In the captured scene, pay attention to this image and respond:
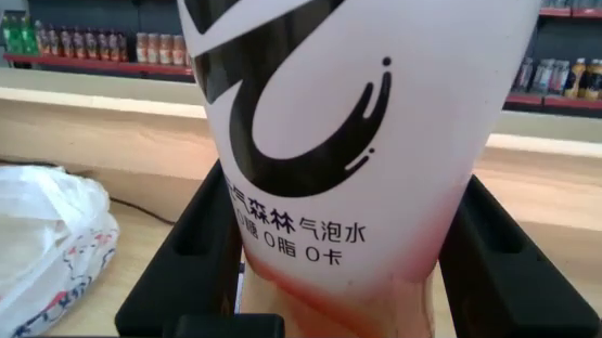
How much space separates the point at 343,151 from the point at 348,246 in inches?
0.93

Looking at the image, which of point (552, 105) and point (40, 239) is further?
point (552, 105)

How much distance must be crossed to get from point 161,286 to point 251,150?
0.109 feet

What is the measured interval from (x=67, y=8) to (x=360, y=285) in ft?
8.952

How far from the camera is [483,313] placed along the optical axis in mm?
76

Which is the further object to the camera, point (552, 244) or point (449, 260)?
point (552, 244)

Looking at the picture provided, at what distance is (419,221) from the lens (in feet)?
0.244

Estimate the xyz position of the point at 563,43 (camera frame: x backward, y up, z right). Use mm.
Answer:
(-1784, 650, 1359)

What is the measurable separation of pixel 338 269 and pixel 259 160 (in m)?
0.031

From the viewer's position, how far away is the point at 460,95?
0.057 meters

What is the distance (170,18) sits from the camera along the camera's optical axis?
2.104m

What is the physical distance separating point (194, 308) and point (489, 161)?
0.553 m

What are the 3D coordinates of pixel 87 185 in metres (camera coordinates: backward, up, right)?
(-0.456, -0.021, -0.271)

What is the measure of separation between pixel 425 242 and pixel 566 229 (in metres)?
0.608

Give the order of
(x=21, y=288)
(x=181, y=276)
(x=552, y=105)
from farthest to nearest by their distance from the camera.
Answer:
(x=552, y=105) > (x=21, y=288) > (x=181, y=276)

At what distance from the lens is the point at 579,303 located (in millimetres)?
66

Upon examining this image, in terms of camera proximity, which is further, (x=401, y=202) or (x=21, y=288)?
(x=21, y=288)

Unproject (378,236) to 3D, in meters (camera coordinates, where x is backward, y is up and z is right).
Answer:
(-0.074, -0.014, 0.016)

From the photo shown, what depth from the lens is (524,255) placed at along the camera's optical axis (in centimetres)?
7.7

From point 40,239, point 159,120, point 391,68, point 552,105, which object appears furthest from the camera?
point 552,105

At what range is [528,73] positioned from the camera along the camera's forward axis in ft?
5.803

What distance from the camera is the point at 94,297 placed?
1.230 ft

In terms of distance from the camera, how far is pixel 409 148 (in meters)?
0.062
